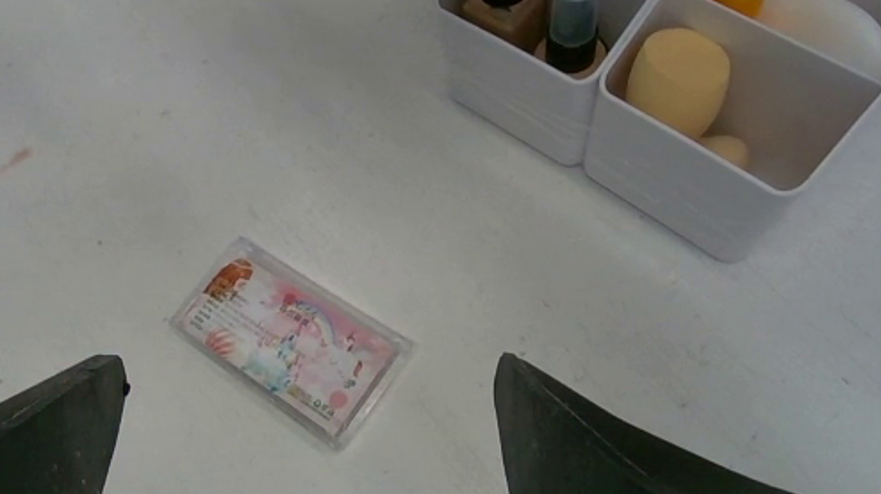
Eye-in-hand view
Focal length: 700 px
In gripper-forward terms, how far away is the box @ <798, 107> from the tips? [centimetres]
16.5 centimetres ahead.

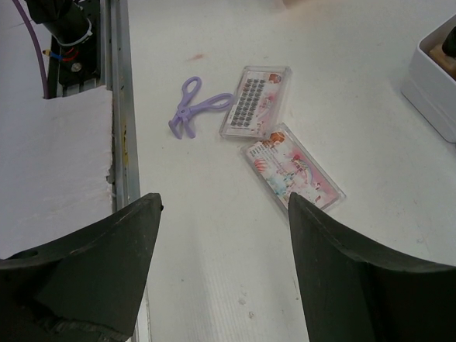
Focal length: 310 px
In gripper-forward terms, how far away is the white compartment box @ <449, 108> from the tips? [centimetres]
15.5 centimetres ahead.

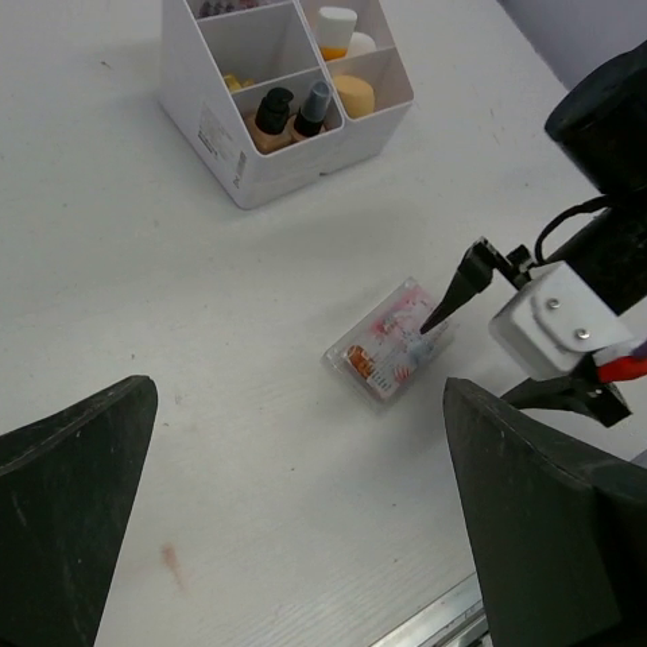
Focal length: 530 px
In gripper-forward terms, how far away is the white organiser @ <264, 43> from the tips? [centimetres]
38.5 centimetres ahead.

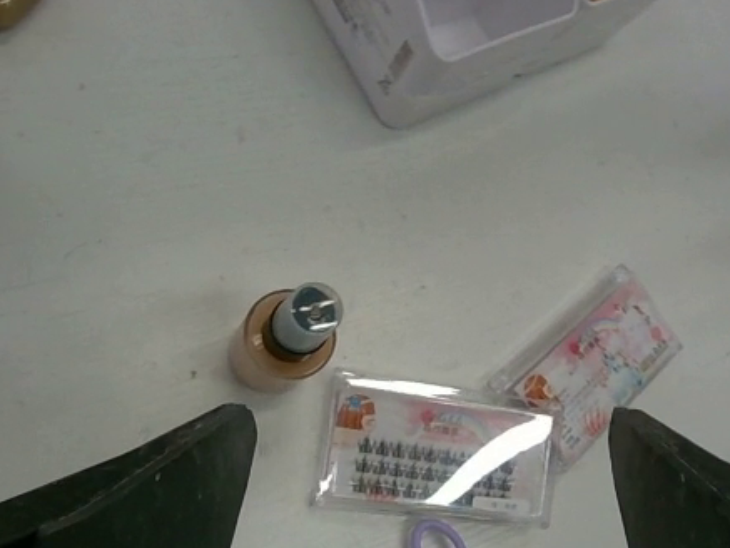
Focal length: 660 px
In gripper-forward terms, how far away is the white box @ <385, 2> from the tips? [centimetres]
22.4 centimetres ahead.

